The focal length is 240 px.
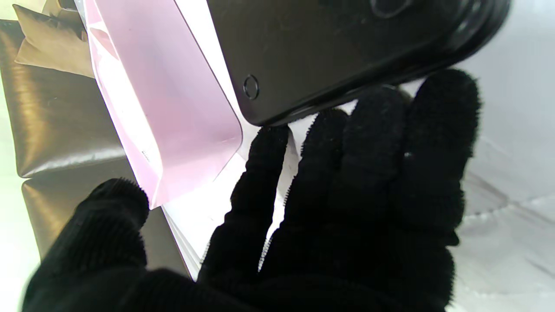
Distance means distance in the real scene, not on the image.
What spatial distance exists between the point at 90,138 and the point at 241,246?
517 mm

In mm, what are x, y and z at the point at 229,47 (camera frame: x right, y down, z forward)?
(-27, -67, 141)

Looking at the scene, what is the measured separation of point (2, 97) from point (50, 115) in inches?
3.11

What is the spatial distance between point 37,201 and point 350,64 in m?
0.519

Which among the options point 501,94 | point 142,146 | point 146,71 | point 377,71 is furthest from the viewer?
point 142,146

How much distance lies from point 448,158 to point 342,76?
0.055 meters

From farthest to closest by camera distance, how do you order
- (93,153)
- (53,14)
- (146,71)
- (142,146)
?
(53,14) → (93,153) → (142,146) → (146,71)

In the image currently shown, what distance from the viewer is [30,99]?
459 millimetres

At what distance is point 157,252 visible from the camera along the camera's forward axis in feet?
1.434

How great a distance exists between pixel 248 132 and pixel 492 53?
0.431 feet

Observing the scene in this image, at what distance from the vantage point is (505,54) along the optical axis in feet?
0.213

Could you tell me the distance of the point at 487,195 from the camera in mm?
76

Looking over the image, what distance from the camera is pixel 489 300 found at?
0.083 m

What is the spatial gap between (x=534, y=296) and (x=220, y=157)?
0.549ft

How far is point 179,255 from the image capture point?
45.3 centimetres

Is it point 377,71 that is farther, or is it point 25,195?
point 25,195

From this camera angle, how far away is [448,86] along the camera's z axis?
0.084 metres

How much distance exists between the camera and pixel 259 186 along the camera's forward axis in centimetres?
13.8

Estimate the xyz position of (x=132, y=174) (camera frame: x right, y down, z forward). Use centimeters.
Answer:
(-29.3, 3.0, 48.4)

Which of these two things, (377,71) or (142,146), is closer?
(377,71)

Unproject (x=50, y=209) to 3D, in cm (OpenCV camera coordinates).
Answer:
(-37.2, 8.1, 38.6)

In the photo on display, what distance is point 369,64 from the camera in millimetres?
99

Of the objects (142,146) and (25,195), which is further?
(25,195)
